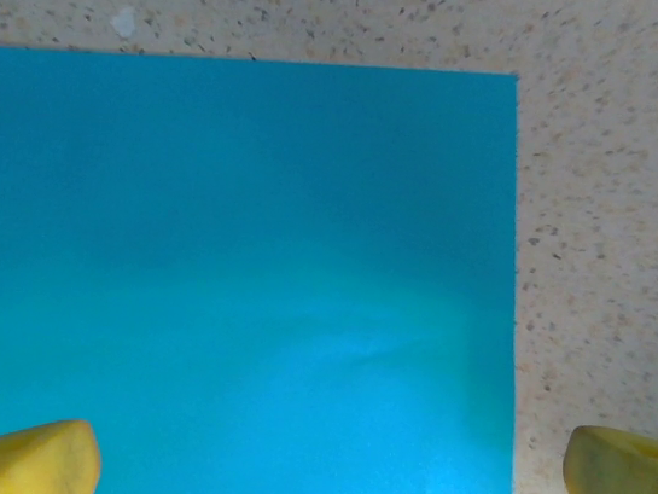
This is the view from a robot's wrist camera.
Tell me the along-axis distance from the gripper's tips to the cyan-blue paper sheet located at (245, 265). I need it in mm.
84 mm
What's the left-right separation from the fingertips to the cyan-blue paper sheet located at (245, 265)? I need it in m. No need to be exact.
left by 0.03 m
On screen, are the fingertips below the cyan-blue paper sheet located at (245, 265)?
yes
